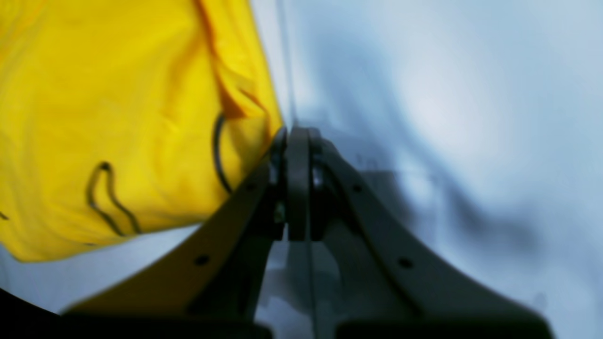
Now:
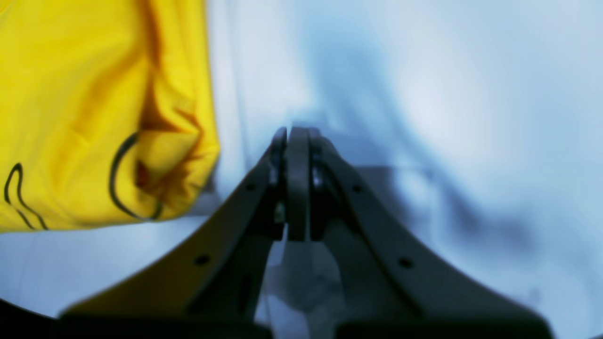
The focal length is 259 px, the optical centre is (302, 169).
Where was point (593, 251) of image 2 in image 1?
out of view
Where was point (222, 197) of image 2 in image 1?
hidden
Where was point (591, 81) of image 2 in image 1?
out of view
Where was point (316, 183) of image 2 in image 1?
on the gripper
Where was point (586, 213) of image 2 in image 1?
out of view
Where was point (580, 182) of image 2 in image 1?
out of view
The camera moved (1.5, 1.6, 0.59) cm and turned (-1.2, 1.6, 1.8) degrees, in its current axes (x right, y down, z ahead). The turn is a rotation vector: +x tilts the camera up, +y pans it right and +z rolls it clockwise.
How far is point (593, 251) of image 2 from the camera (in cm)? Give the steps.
Match in image 1: out of view, so can't triangulate
Depth by eye ~ 12.5 cm
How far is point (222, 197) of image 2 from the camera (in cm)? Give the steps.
Match in image 1: hidden, so can't triangulate
Depth by eye ~ 15.6 cm
